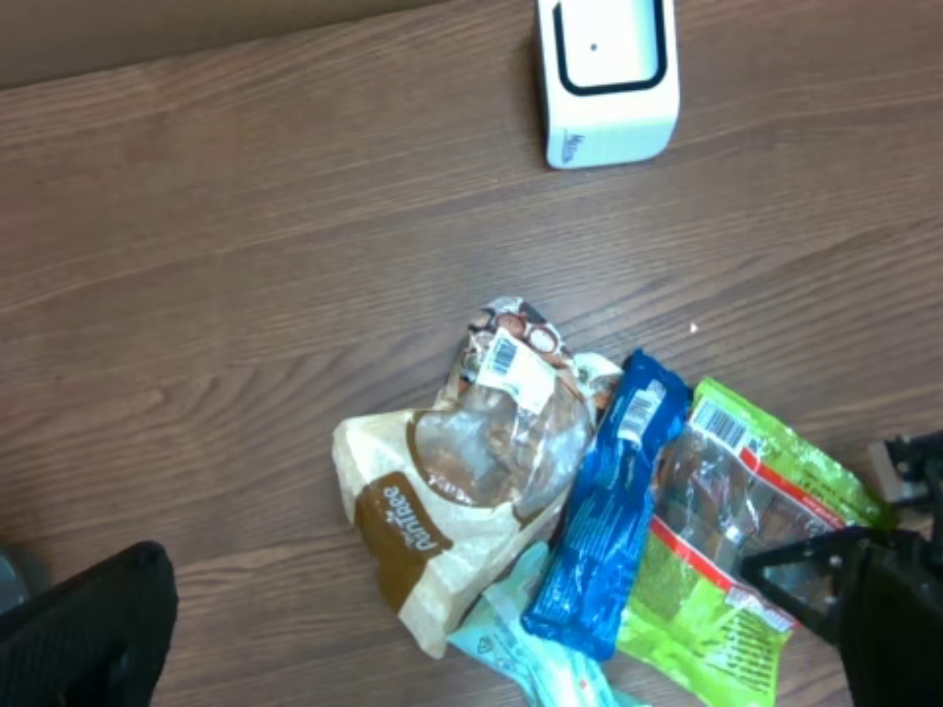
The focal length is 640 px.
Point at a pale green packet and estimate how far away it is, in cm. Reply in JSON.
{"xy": [759, 491], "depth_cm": 41.2}
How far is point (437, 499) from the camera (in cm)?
40.1
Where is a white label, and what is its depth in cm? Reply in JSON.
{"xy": [515, 372], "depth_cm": 42.6}
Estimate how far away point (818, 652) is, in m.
0.08
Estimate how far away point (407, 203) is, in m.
0.48
